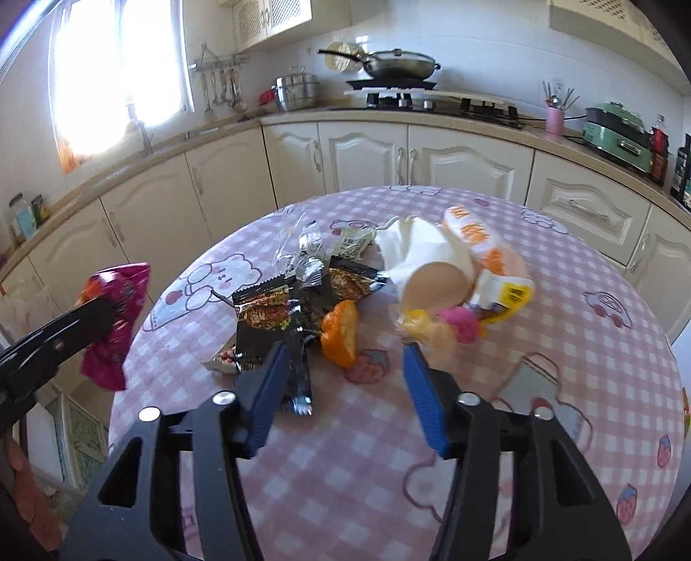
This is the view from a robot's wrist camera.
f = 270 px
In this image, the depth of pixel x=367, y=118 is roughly 80 cm.
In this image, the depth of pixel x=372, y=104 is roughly 97 cm.
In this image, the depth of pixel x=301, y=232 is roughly 31 cm.
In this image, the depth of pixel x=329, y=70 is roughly 127 cm.
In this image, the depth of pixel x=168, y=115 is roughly 117 cm.
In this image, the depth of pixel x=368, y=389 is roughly 16 cm.
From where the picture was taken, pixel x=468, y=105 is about 79 cm away.
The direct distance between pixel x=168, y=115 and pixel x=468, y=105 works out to 168 cm.
